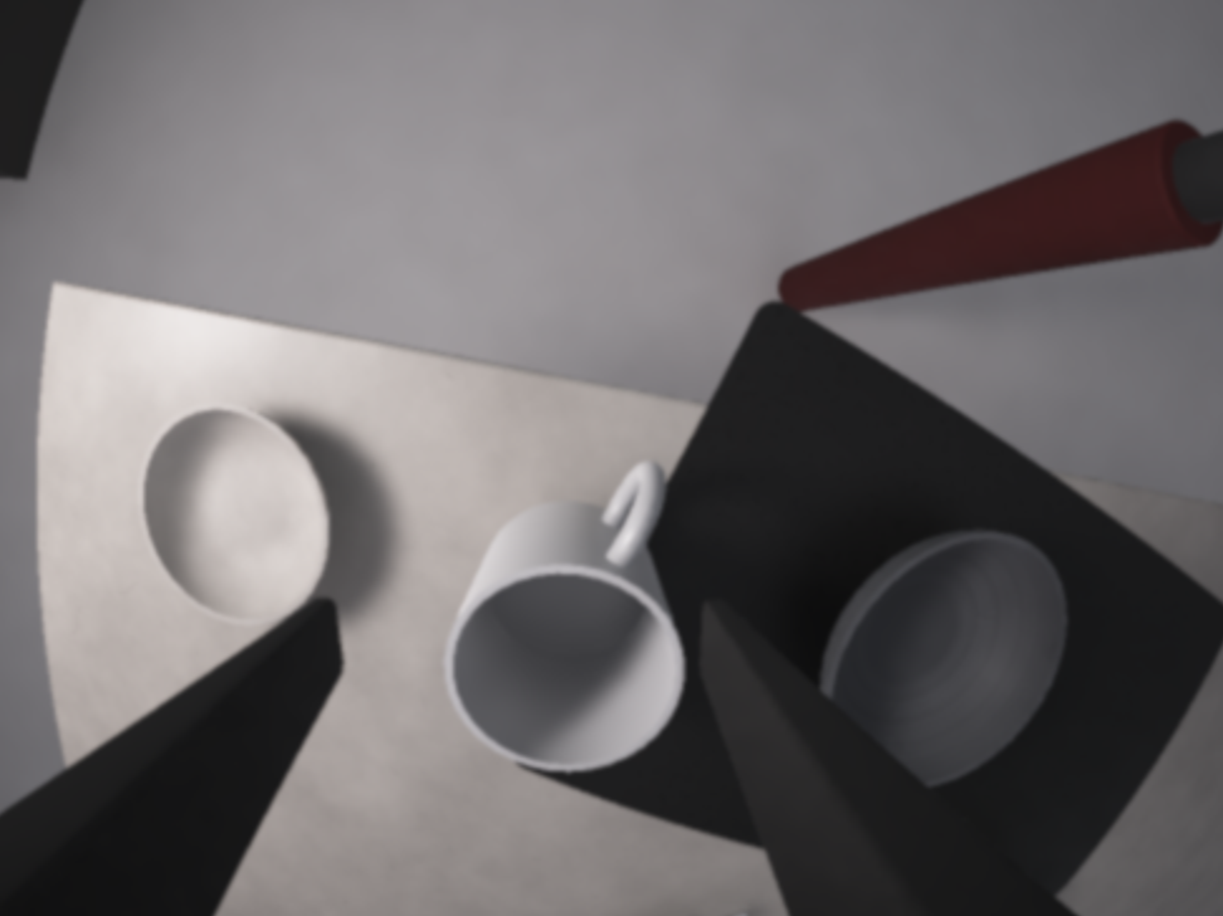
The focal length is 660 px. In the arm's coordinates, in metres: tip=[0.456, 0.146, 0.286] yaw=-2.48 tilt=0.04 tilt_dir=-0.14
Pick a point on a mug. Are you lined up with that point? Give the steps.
Mug: at (569, 632)
Where the gripper would land: (555, 467)
Gap right in the picture ≈ 0.006 m
Gap up in the picture ≈ -0.086 m
Picture right, in the arm's axes = (cos(yaw), sin(yaw)) = (cos(-2.48), sin(-2.48)) = (-0.789, -0.614)
Picture up, in the arm's axes = (-sin(yaw), cos(yaw)) = (0.614, -0.789)
Move = gap right × picture right + gap up × picture up = 0.006 × (-0.789, -0.614) + (-0.086) × (0.614, -0.789) = (-0.058, 0.064) m
Target = tip + move = (0.456, 0.146) + (-0.058, 0.064) = (0.398, 0.210) m
Distance to move = √((-0.058)² + 0.064²) = 0.086 m
Lined up (within 0.02 m)? 0.086 ≥ 0.02, so no
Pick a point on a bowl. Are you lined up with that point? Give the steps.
Bowl: at (235, 514)
Where the gripper would land: (555, 467)
Gap right in the picture ≈ -0.174 m
Gap up in the picture ≈ -0.028 m
Picture right, in the arm's axes = (cos(yaw), sin(yaw)) = (cos(-2.48), sin(-2.48)) = (-0.789, -0.614)
Picture up, in the arm's axes = (-sin(yaw), cos(yaw)) = (0.614, -0.789)
Move = gap right × picture right + gap up × picture up = -0.174 × (-0.789, -0.614) + (-0.028) × (0.614, -0.789) = (0.120, 0.129) m
Target = tip + move = (0.456, 0.146) + (0.120, 0.129) = (0.576, 0.275) m
Distance to move = √(0.120² + 0.129²) = 0.176 m
Lined up (within 0.02 m)? 0.176 ≥ 0.02, so no
